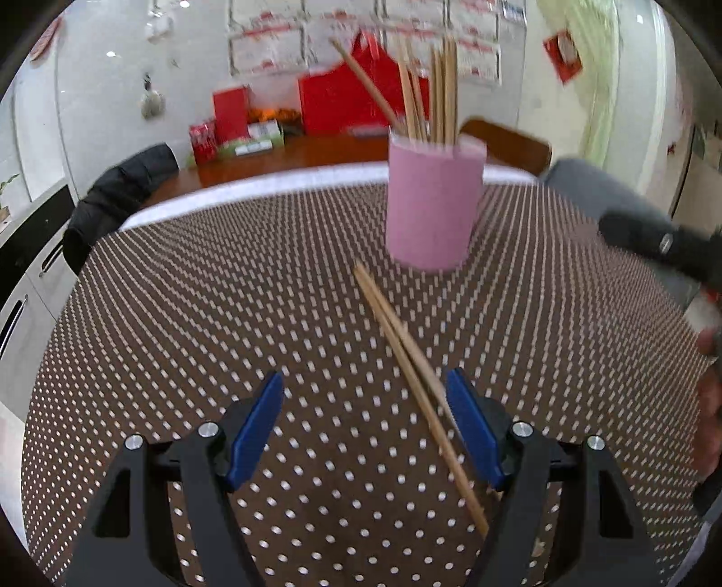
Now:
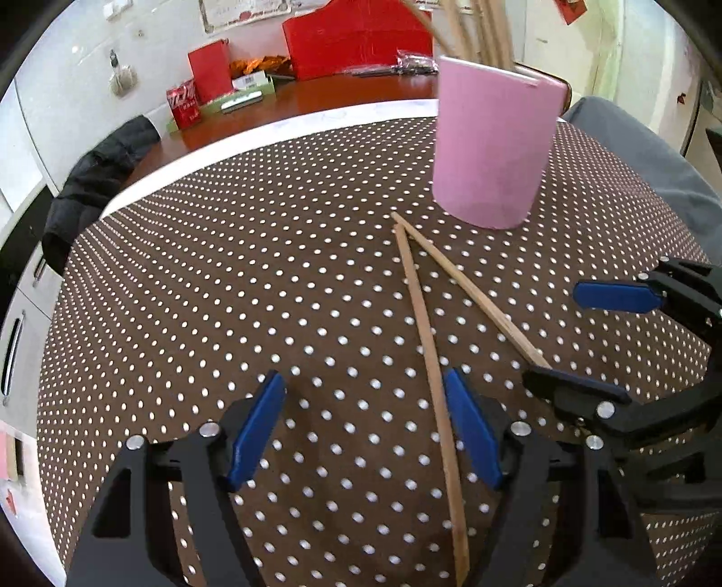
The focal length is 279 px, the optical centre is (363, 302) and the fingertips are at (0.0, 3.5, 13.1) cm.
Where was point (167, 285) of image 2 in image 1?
[173, 302]
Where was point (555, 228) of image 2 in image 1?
[485, 271]
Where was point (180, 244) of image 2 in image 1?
[186, 270]
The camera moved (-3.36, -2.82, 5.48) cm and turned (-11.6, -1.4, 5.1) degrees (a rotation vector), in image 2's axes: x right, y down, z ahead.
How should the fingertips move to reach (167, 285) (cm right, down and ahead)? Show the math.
In image 1: (173, 302)
Lens distortion: too large to triangulate
Estimated depth ≈ 16.6 cm
Right of the camera ≈ -14.2 cm
Down from the camera ≈ -1.2 cm
From the fingertips = (right, down, depth) − fingertips = (-14.2, -1.2, 16.6) − (0.0, 3.5, 13.1) = (-14.2, -4.7, 3.5) cm
Would closing now pinch that exact spot? no
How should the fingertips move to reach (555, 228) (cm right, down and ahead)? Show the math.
In image 1: (485, 271)
Lens distortion: too large to triangulate
Estimated depth ≈ 17.1 cm
Right of the camera ≈ 14.8 cm
Down from the camera ≈ -5.7 cm
From the fingertips = (right, down, depth) − fingertips = (14.8, -5.7, 17.1) − (0.0, 3.5, 13.1) = (14.8, -9.2, 4.0) cm
Would closing now pinch that exact spot? no
